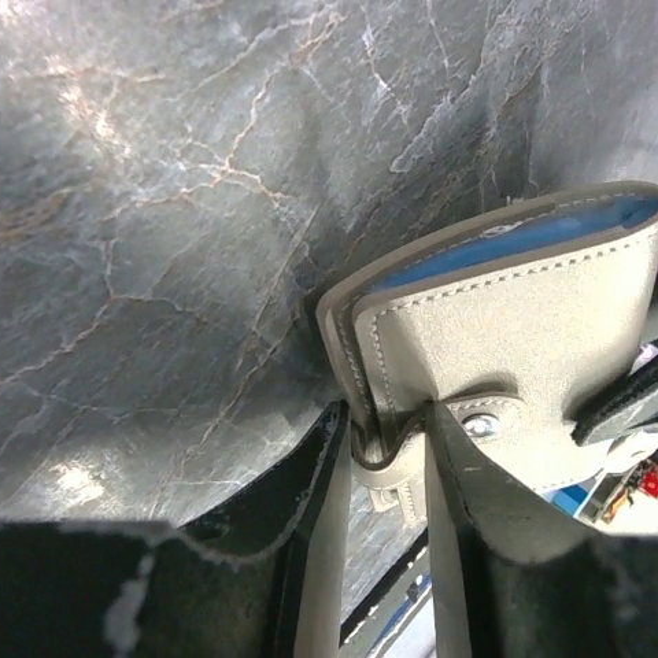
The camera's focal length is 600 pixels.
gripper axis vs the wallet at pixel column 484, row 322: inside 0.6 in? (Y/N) N
